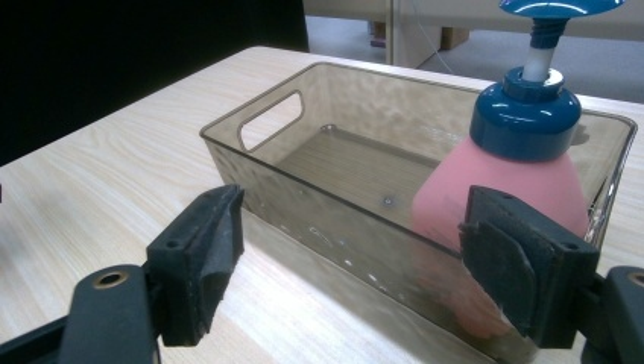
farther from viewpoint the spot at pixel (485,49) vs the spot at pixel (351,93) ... the spot at pixel (485,49)
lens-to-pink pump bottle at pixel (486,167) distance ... 13.8 cm
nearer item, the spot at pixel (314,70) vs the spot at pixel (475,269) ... the spot at pixel (475,269)
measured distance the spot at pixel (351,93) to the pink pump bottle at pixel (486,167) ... 22.2 cm
